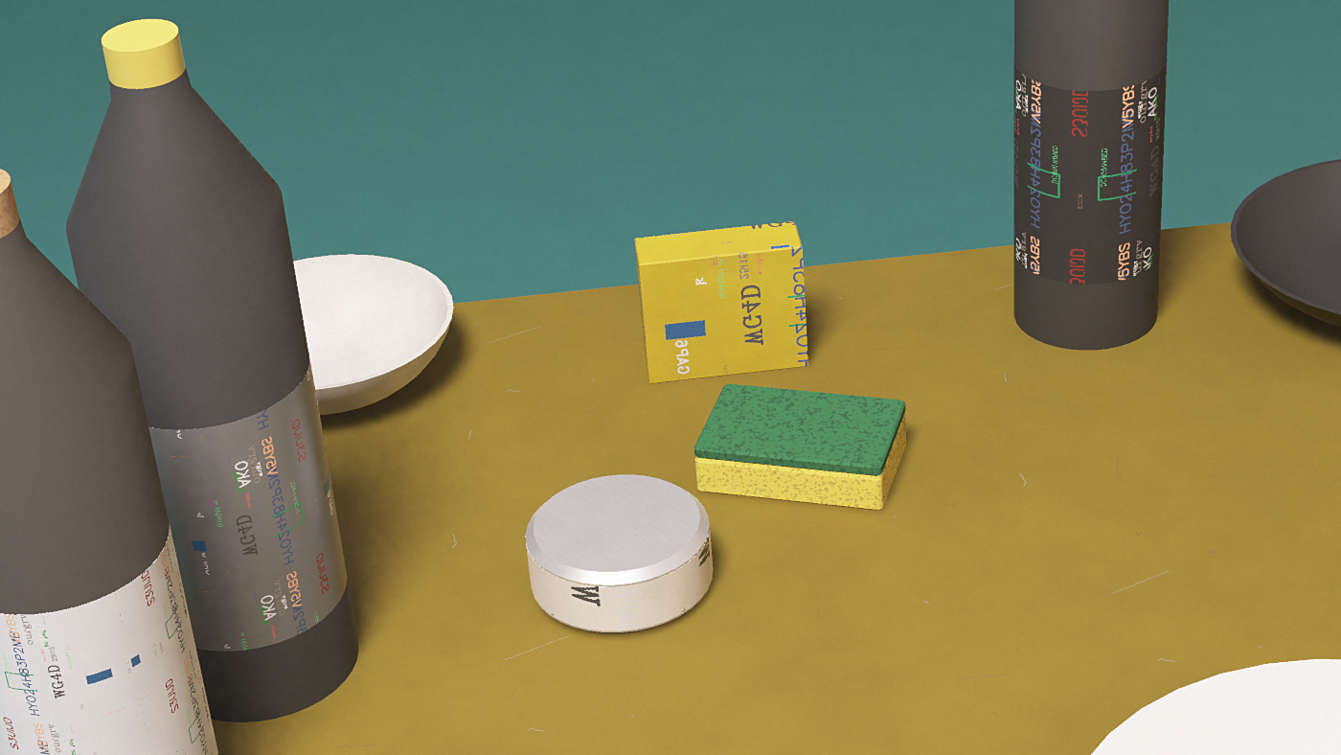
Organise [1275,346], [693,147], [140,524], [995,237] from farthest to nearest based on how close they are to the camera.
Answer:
[693,147] → [995,237] → [1275,346] → [140,524]

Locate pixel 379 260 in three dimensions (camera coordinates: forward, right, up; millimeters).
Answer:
(1405, -159, 64)

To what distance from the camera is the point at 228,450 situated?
1.062 metres

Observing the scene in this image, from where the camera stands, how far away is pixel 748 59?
308.6 cm

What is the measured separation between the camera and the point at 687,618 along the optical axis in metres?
1.178

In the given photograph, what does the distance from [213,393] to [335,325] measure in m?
0.362

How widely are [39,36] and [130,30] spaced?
237.3cm

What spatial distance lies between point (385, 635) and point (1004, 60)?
1987 mm

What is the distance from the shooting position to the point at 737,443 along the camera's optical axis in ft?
4.095

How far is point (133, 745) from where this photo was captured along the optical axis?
0.997 metres

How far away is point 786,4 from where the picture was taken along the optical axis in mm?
3214

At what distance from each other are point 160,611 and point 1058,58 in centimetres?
53.5

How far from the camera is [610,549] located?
1.167m

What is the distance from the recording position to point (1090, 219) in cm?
130.6

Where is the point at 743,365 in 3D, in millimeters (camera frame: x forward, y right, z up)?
(1348, 38, 6)

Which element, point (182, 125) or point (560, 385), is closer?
point (182, 125)

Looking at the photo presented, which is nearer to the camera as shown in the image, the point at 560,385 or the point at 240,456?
the point at 240,456
